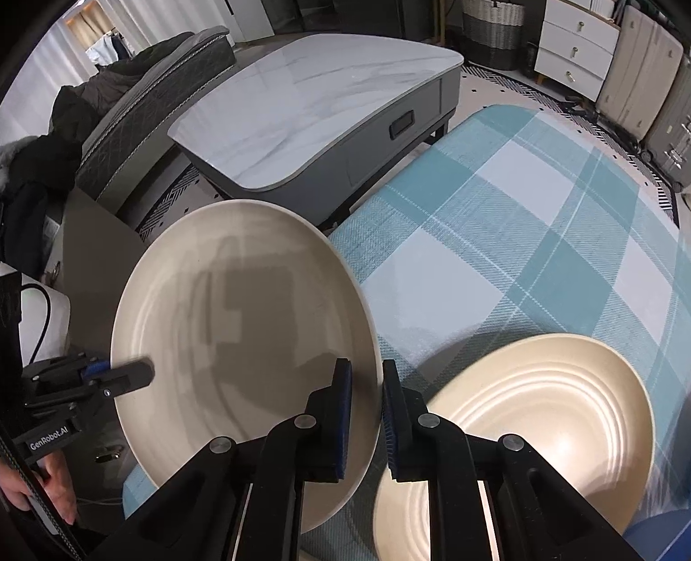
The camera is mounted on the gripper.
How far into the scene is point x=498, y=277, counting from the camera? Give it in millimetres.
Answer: 159 millimetres
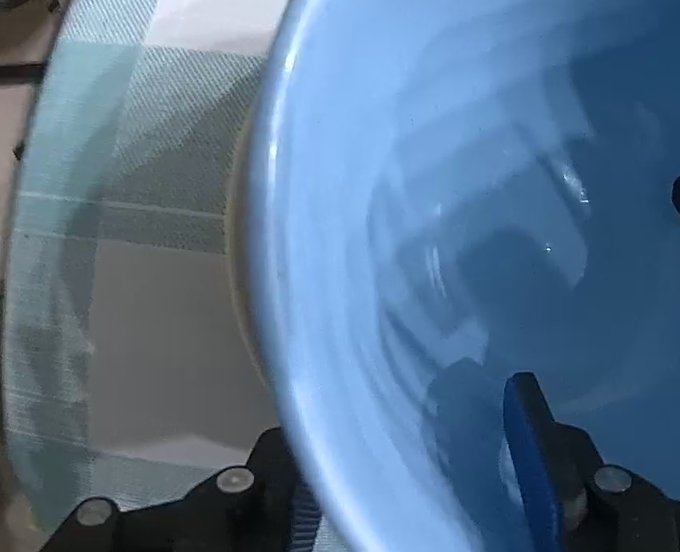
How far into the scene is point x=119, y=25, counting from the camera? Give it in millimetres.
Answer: 165 millimetres
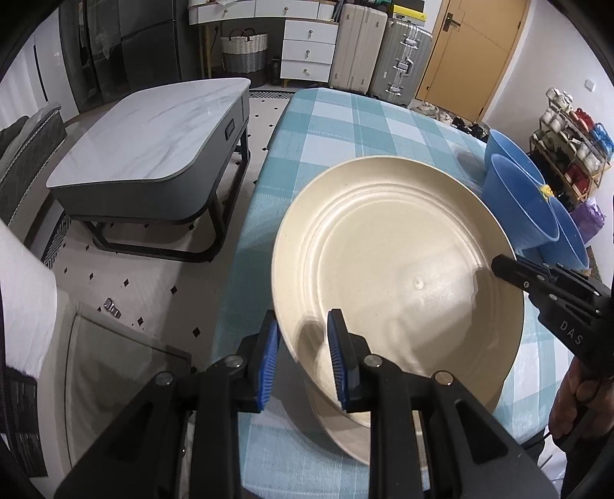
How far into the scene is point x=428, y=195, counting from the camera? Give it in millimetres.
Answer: 172 millimetres
